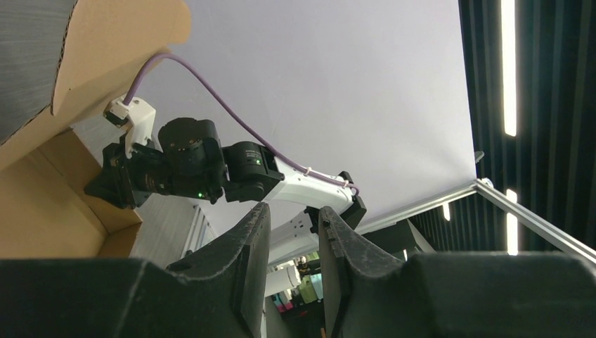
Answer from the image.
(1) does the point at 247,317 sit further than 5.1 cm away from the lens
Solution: Yes
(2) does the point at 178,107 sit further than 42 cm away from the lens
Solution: Yes
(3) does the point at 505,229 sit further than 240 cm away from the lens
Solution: Yes
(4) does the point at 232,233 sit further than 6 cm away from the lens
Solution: Yes
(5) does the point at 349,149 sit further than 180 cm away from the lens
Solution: No
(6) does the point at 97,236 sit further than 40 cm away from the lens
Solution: Yes
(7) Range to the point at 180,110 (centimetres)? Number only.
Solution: 82.2
